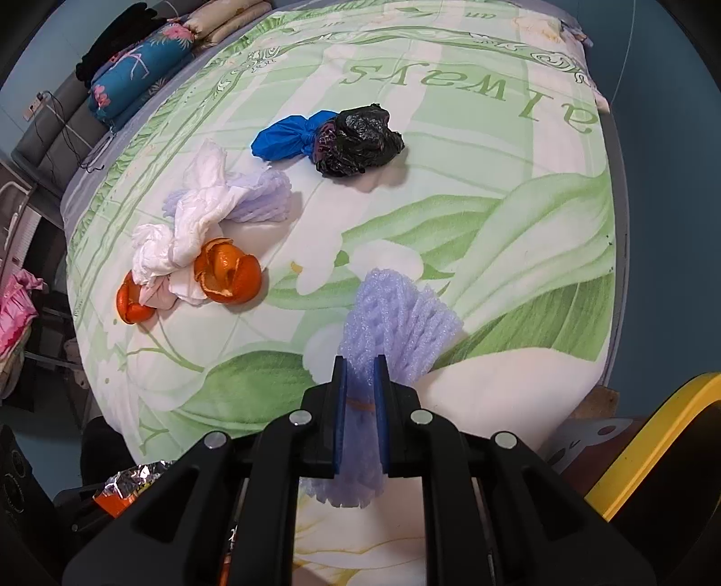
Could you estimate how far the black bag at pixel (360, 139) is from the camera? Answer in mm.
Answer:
183 mm
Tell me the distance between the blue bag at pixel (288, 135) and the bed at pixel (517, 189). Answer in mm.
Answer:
221 mm
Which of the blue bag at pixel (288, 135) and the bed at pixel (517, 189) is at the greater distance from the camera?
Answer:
the blue bag
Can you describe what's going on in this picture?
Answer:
A gripper is over a piece of pale purple foam netting on a bed with a green and white leafy sheet, where orange peels, crumpled white tissue and knotted plastic bags also lie.
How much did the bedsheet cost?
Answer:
The photo can't tell me what it cost.
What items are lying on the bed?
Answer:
Foam netting, orange peels, crumpled white tissue, blue and black plastic bags, and rolled-up fabric items at the far end.
